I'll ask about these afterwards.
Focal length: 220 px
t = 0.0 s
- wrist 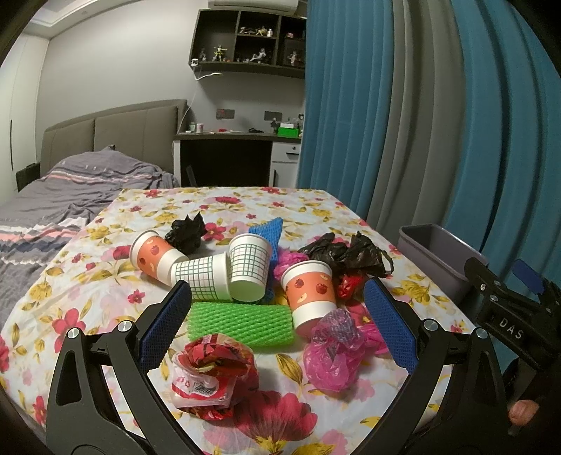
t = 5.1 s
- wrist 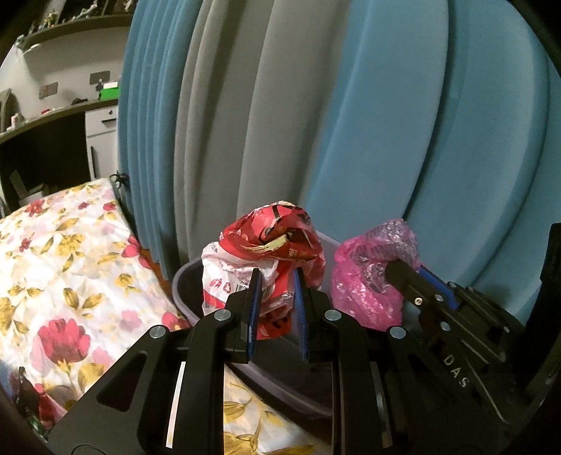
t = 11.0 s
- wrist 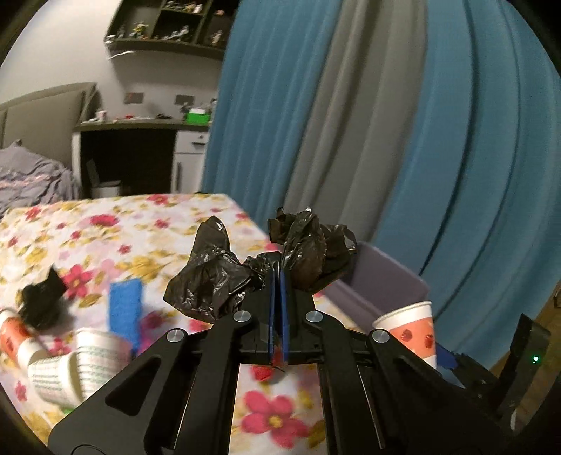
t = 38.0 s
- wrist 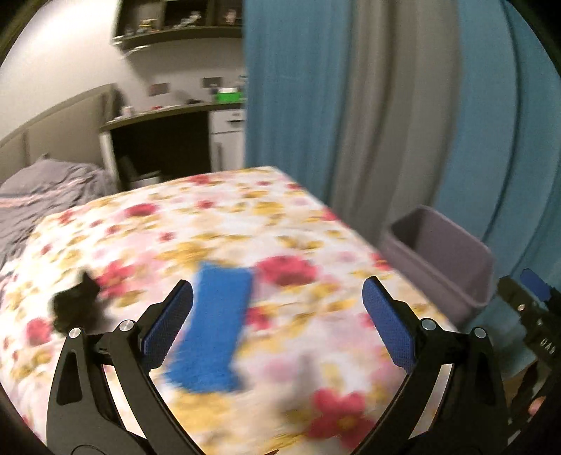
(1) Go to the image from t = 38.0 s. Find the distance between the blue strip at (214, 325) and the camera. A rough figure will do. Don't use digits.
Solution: two hundred twelve millimetres
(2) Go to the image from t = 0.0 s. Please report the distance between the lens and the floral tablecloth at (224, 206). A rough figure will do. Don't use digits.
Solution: six hundred nineteen millimetres
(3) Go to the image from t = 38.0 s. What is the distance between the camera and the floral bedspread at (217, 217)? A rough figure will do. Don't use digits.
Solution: four hundred millimetres
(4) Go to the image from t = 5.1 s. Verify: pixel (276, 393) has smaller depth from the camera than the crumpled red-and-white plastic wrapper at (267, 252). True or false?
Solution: false
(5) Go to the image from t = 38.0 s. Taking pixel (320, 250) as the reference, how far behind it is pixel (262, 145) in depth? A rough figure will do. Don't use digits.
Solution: seven hundred thirty-six millimetres
